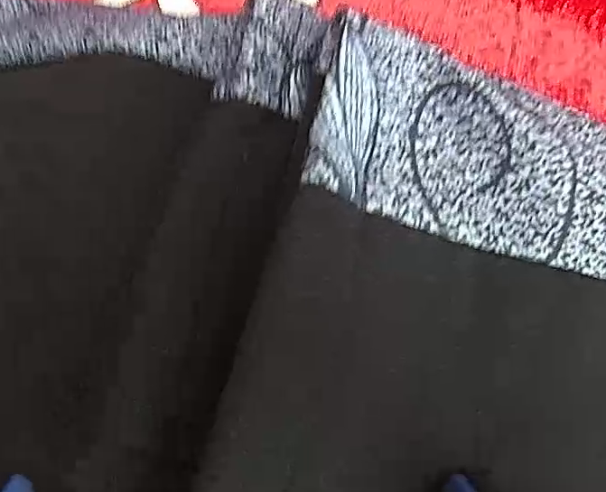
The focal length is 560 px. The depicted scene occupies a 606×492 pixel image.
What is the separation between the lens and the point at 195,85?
0.477ft

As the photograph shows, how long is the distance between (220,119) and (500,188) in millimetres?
70

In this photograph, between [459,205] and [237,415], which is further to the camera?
[459,205]

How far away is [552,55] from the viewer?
208 mm

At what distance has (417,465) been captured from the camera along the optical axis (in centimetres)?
10.6

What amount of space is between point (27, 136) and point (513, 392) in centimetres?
13.9

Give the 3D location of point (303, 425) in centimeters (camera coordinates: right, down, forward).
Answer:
(0.1, 3.4, 10.2)

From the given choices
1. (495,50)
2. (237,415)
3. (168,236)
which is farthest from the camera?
(495,50)

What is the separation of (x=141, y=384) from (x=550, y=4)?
0.722ft

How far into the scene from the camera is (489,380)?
11.5cm

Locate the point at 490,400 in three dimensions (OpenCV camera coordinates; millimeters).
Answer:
(42, 32, 113)

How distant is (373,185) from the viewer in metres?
0.12

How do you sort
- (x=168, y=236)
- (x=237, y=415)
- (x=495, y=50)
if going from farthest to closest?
(x=495, y=50) > (x=168, y=236) > (x=237, y=415)

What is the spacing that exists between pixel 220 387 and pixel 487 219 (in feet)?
0.24

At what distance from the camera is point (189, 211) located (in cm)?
12.4

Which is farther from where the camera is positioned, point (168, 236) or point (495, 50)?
point (495, 50)

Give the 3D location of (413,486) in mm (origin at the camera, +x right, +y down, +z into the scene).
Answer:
(23, 48, 104)

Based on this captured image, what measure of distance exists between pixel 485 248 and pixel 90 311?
9.3 cm

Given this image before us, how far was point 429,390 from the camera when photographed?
0.11 m

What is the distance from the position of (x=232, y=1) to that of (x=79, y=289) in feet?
0.45

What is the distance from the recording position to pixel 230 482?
0.10 metres

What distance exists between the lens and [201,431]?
10.7 centimetres

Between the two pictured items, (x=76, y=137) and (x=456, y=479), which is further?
(x=76, y=137)
